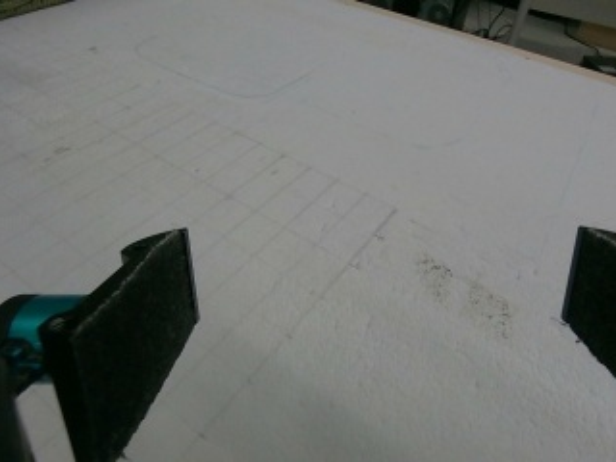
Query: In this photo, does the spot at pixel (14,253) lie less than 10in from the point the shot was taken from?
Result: yes
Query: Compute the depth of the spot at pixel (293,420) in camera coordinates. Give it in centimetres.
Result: 14.8
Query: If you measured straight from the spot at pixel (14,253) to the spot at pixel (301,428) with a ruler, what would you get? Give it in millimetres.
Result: 154
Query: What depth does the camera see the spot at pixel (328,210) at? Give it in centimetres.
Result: 22.4
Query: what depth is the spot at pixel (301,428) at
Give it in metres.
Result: 0.146
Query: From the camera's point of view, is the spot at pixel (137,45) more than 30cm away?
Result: yes
